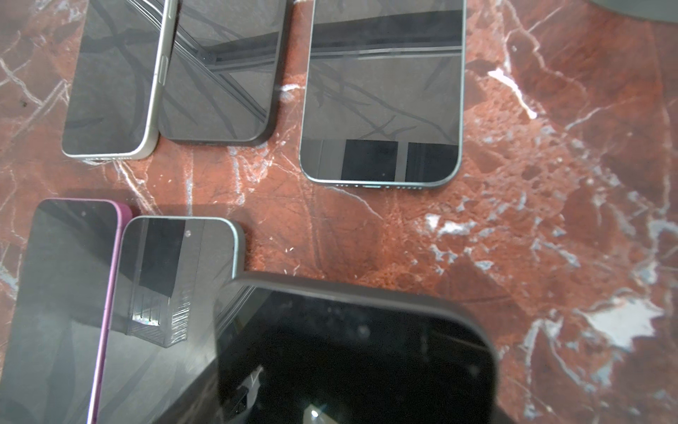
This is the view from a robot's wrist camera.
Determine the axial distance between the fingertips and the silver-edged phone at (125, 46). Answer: Approximately 12.1 centimetres.
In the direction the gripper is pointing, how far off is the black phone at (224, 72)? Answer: Close to 9.1 centimetres.
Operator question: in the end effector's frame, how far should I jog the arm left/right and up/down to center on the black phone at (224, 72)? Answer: The gripper should go 5.7 centimetres left and 9.3 centimetres up.
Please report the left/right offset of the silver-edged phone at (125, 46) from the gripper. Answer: Around 12.8 centimetres left.
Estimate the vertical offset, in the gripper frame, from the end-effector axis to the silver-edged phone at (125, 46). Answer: That's 10.8 centimetres up, gripper frame.
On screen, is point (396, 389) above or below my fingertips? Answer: In the image, point (396, 389) is below the fingertips.
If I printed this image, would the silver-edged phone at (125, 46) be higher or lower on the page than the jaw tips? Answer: In the image, the silver-edged phone at (125, 46) appears higher than the jaw tips.
